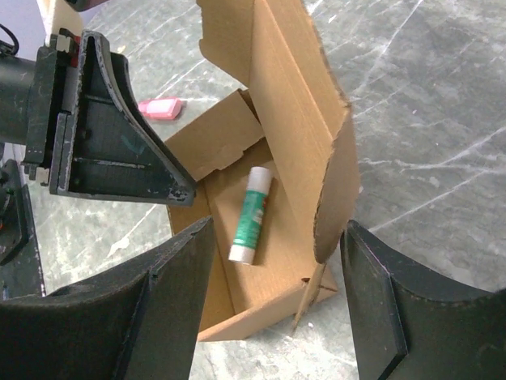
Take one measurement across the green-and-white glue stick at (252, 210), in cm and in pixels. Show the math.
Real size: about 8.3 cm
Edges: (239, 262), (263, 168)
Size in pixels = sqrt((263 - 239)^2 + (262 - 168)^2) = 97 px
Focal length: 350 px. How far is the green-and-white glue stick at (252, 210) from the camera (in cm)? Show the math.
Distance = focal length * real size / size in pixels = 350 * 8.3 / 97 = 29.9 cm
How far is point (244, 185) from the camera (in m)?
0.333
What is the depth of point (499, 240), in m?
0.219
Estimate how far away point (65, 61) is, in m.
0.212
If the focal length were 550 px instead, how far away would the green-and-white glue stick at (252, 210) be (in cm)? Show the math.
Distance = focal length * real size / size in pixels = 550 * 8.3 / 97 = 47.1 cm
